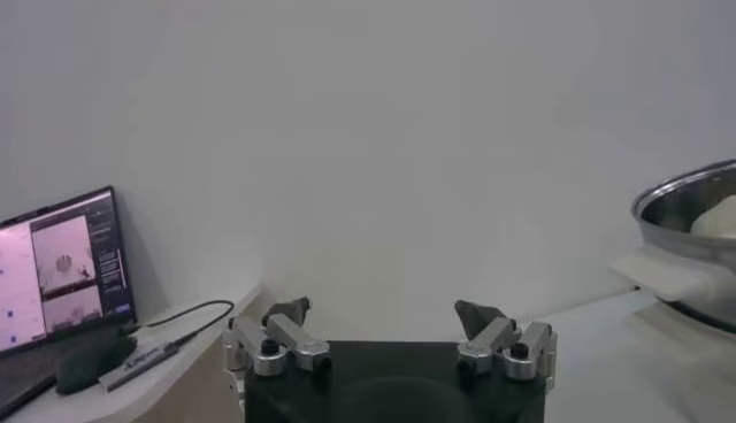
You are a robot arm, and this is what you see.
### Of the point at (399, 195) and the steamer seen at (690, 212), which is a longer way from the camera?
point at (399, 195)

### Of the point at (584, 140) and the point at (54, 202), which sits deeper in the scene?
point at (54, 202)

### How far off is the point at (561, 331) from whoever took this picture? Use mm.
572

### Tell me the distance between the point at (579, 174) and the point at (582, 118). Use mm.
85

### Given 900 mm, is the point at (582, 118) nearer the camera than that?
Yes

